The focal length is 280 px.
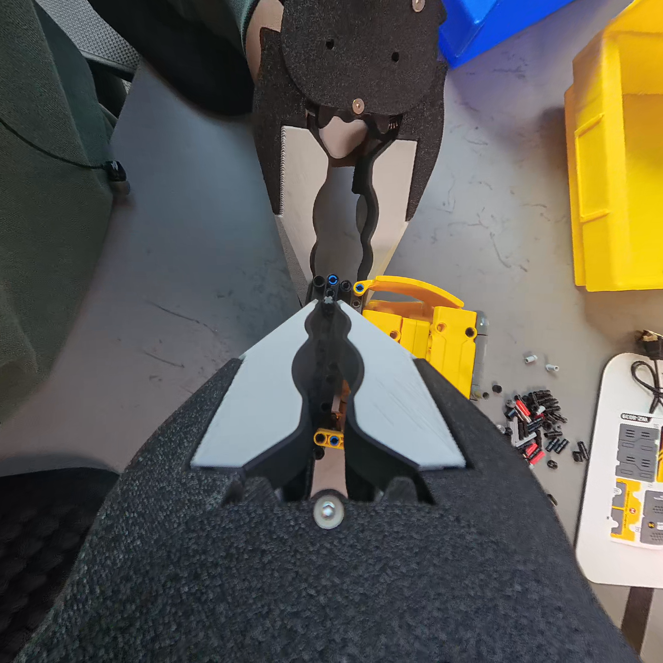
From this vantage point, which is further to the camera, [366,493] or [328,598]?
[366,493]

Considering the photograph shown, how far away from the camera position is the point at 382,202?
160mm

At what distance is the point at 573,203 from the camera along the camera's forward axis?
268mm

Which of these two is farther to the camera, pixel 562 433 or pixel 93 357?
pixel 562 433

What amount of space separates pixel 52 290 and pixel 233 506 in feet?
0.775

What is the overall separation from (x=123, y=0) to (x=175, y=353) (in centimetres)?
26.0

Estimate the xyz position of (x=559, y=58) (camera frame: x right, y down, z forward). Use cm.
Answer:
(22.7, -27.2, 27.7)

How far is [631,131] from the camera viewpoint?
0.279 metres

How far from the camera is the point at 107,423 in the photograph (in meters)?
0.212

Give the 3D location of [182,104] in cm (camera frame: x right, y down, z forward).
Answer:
(-12.0, -18.2, 22.3)

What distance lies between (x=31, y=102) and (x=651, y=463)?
22.11 inches

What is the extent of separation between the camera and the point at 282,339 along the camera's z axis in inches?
4.12

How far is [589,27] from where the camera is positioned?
282 millimetres

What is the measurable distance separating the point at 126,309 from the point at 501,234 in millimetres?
333

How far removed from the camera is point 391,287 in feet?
0.541

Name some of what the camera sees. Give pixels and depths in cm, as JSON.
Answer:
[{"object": "white board", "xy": [602, 538], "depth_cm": 27.3}]

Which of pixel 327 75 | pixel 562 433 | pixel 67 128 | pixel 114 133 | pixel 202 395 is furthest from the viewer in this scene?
pixel 562 433

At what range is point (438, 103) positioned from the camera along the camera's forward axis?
0.142m
